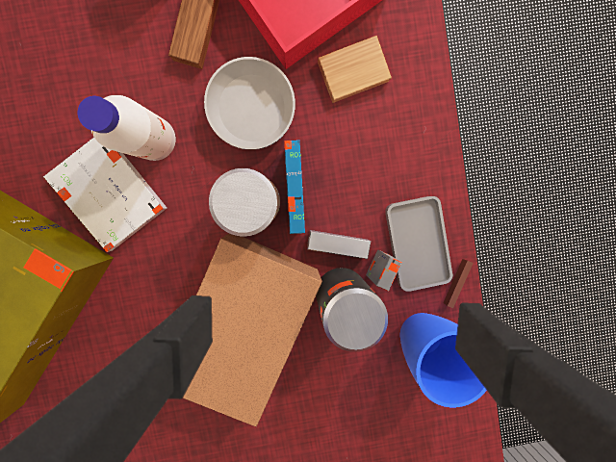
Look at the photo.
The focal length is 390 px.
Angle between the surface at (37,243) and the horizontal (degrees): 89
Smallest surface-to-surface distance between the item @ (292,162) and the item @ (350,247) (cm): 0.9
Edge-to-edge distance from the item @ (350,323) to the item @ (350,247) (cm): 1.8
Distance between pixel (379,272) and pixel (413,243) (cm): 7.9
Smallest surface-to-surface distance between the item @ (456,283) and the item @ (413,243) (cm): 0.8
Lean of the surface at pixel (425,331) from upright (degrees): 3
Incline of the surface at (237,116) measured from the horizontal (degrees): 0
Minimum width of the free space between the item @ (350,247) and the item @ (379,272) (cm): 1.2
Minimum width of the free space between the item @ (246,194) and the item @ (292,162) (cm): 1.0
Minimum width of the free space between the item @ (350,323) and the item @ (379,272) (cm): 0.7
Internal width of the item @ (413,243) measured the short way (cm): 6.3
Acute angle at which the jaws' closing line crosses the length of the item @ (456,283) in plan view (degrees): 69
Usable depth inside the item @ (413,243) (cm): 0.8
